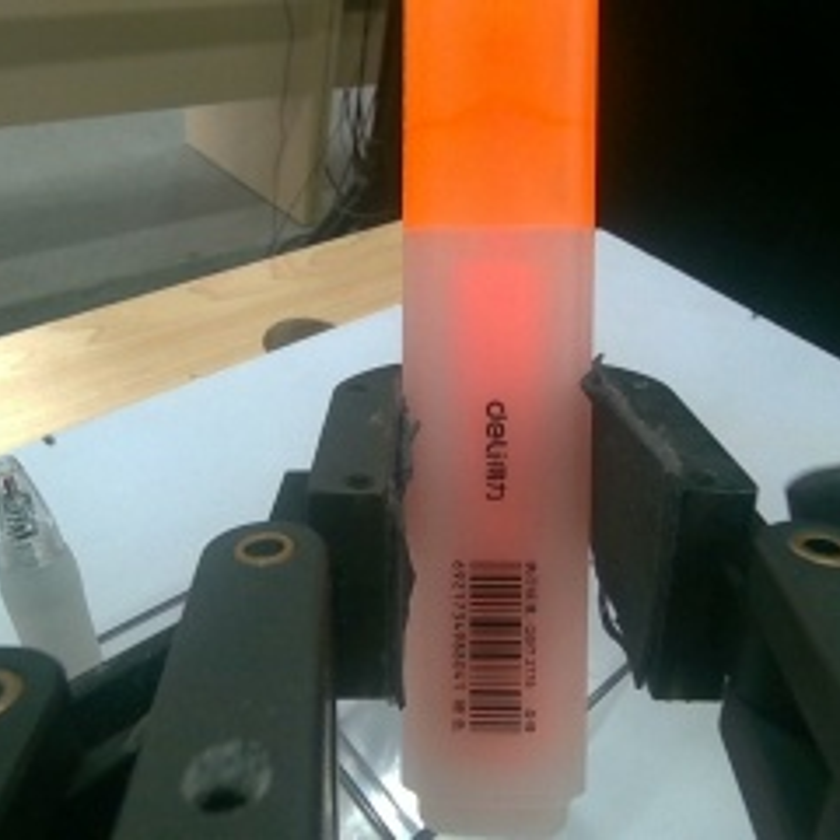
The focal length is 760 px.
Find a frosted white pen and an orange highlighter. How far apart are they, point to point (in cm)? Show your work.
Frosted white pen: pixel (43, 593), depth: about 11.7 cm
Orange highlighter: pixel (502, 54), depth: about 9.1 cm
Gap across the image: about 9.8 cm
Depth gap = 11.7 - 9.1 = 2.6 cm
Distance = sqrt(gap across the image^2 + depth gap^2) = sqrt(9.8^2 + 2.6^2) = 10.1 cm
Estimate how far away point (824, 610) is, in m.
0.063
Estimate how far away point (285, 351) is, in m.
0.385
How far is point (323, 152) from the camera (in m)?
1.834
